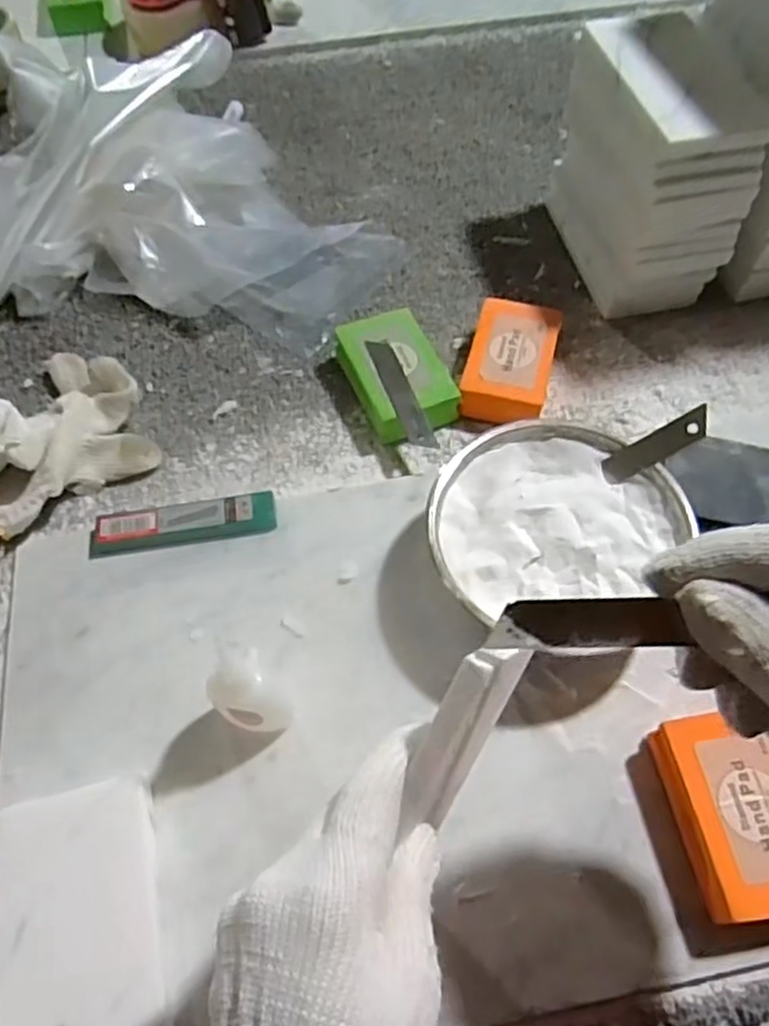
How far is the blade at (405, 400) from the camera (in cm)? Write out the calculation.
Opposite edges: (374, 341), (426, 447)
Physical span ≈ 8.1 cm
Span in the image = √((426 - 374)² + (447 - 341)²) = 118 px
Focal length ≈ 720 px
Depth = focal length · physical span / span in the image = 720 · 8.1 / 118 = 49.4 cm
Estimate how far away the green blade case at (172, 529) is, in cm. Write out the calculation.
Opposite edges: (90, 538), (275, 511)
Physical span ≈ 12.0 cm
Span in the image = √((275 - 90)² + (538 - 511)²) = 187 px
Depth = focal length · physical span / span in the image = 720 · 12.0 / 187 = 46.2 cm
